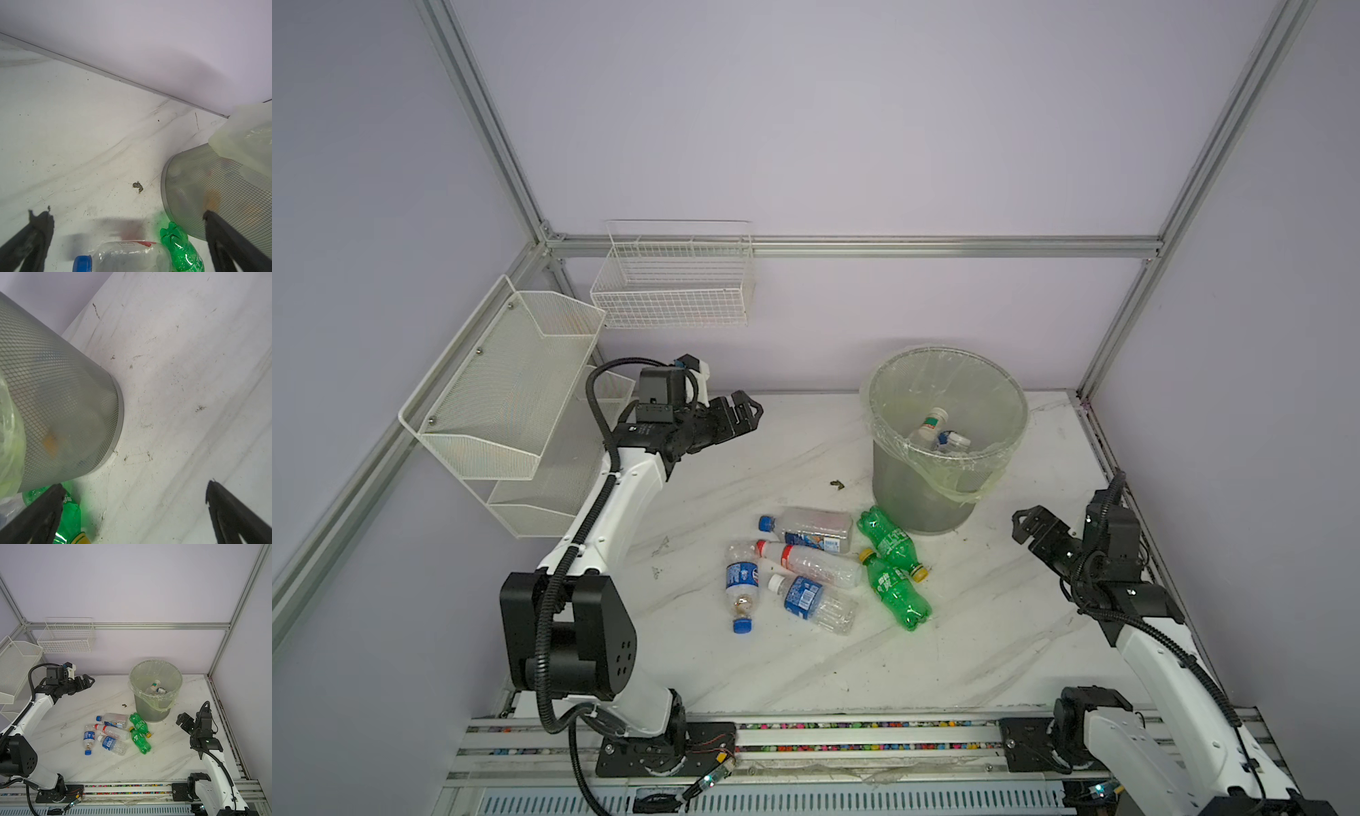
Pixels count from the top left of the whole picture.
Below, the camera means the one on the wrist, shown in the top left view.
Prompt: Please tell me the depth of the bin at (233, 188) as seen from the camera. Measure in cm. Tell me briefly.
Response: About 27.0 centimeters from the camera.

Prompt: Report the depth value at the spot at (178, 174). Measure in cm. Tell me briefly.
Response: About 38.6 centimeters.

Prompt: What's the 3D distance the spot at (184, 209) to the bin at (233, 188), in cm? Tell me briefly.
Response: About 12.7 centimeters apart.

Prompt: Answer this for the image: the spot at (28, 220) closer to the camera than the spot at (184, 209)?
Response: Yes

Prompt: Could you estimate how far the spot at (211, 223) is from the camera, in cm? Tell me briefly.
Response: 9.2 centimeters, roughly.

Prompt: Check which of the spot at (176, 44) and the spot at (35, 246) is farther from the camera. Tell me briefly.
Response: The spot at (176, 44), I'd say.

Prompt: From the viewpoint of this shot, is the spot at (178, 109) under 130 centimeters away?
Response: Yes

